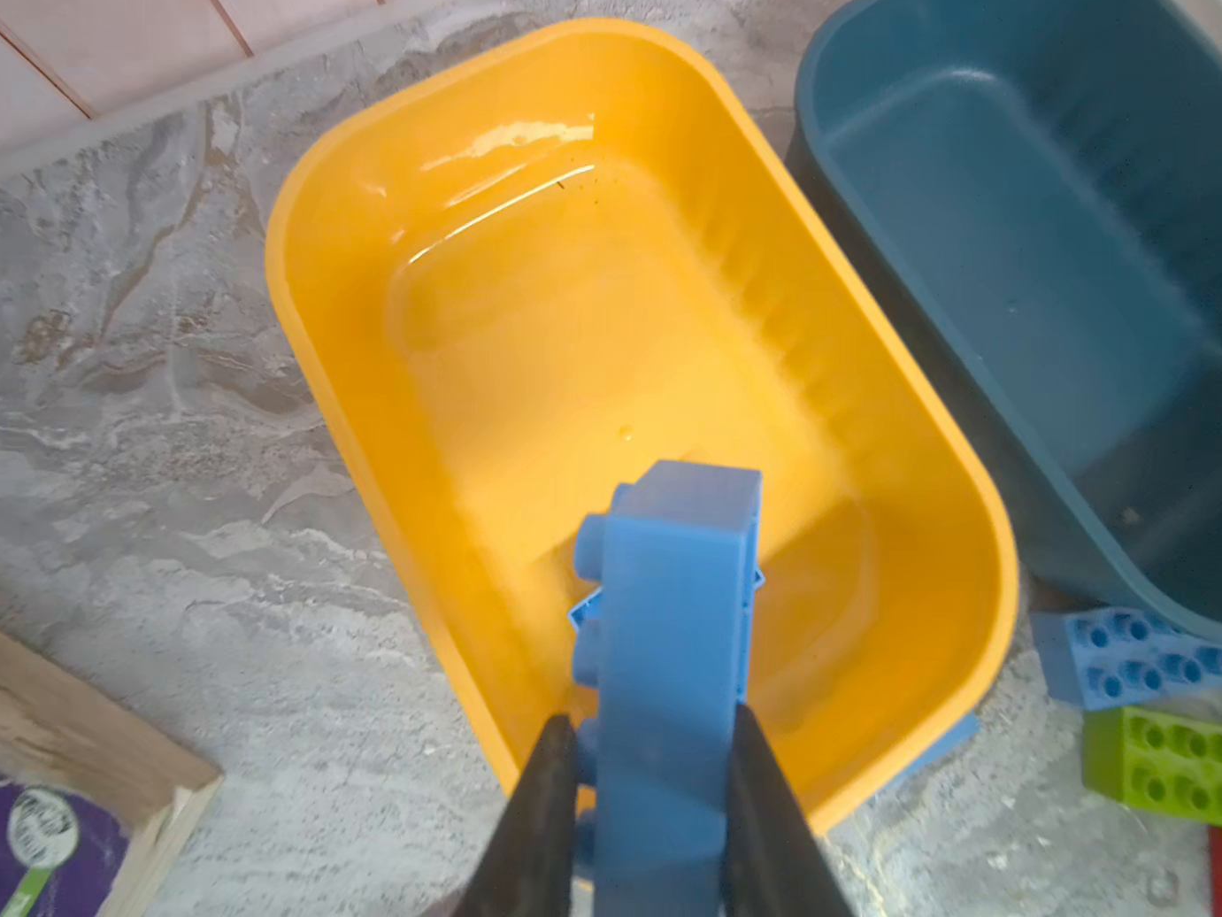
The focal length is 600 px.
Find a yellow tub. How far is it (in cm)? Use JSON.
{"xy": [571, 295], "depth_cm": 25.3}
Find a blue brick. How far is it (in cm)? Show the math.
Location: (672, 550)
Endpoints: (595, 686), (740, 695)
Size in pixels = sqrt((740 - 595)**2 + (695 - 686)**2) = 145 px
True size ~ 2.0 cm
Depth = focal length * true size / size in pixels = 600 * 2.0 / 145 = 8.3 cm
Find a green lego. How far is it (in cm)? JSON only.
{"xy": [1167, 764], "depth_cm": 21.6}
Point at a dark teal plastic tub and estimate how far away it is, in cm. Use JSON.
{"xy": [1190, 358], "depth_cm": 26.8}
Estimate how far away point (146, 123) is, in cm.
26.4
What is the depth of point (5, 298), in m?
0.242
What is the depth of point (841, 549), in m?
0.237
